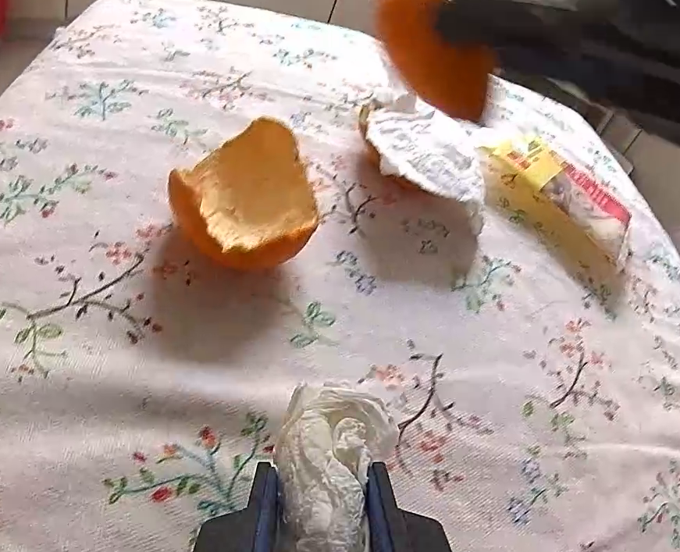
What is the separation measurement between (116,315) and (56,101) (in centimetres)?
15.0

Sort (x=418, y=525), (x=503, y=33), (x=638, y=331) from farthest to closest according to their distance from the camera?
(x=638, y=331)
(x=503, y=33)
(x=418, y=525)

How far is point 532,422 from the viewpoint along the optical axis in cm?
17.3

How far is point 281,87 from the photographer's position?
11.25 inches

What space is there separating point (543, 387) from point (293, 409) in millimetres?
117

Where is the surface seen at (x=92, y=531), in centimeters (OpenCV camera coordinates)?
(-6.4, 6.4, 10.0)

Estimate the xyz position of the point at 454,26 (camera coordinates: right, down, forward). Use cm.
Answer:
(3.4, -7.5, 12.7)

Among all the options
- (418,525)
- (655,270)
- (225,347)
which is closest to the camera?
(418,525)

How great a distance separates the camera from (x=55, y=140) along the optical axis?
19.5 cm

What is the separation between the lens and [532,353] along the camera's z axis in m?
0.200

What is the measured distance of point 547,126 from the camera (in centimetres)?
40.1

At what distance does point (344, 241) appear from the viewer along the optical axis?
0.208 m

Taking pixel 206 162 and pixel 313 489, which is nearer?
pixel 313 489

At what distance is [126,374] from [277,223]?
7.6 cm

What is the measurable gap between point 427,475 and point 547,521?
5.2cm

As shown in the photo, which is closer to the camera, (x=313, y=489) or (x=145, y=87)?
(x=313, y=489)

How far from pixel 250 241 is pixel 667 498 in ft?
0.698

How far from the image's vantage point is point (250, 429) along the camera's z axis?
0.136 metres

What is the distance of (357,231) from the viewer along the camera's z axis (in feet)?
0.704

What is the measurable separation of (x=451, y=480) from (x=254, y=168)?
0.140 meters

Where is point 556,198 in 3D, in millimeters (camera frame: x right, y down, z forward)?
(127, -49, 264)

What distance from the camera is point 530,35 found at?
0.366 ft

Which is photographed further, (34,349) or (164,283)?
(164,283)
